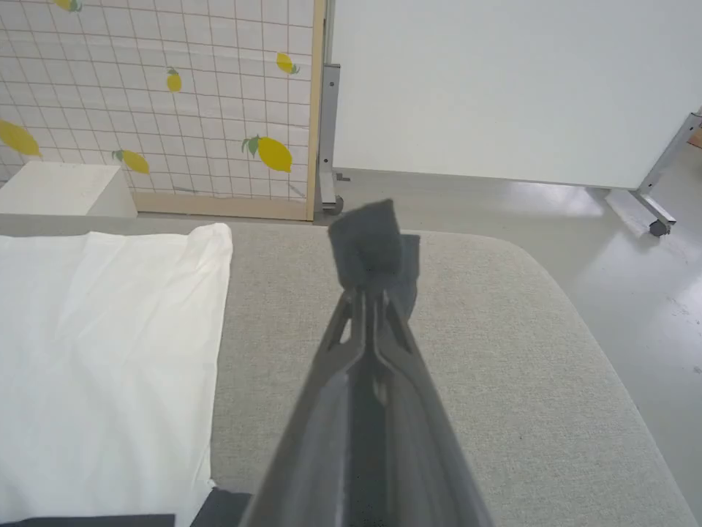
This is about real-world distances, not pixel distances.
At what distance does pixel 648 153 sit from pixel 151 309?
4.623ft

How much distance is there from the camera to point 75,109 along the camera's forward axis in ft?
2.438

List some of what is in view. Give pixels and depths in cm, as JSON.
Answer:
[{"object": "grey floor", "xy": [691, 293], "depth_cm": 96.1}, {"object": "garment", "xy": [48, 330], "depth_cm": 29.4}]

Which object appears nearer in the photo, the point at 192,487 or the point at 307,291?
the point at 192,487

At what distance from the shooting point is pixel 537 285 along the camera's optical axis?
44.4 centimetres

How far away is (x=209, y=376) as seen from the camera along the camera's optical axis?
290mm

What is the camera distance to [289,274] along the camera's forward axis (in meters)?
0.385

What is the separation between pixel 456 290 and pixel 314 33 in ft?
1.872

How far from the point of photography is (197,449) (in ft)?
0.830

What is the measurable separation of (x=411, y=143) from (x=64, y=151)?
2.822ft

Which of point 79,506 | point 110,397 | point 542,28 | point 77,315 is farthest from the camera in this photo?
point 542,28

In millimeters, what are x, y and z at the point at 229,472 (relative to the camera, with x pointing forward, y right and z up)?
(251, -86, -147)

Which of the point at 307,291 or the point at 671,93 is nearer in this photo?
the point at 307,291

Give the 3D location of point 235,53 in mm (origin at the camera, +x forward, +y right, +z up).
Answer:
(689, -223, 406)

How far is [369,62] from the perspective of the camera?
2.827 feet

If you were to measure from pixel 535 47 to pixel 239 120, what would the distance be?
0.735 m

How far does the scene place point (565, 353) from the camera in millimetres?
374

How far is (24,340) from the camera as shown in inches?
11.19
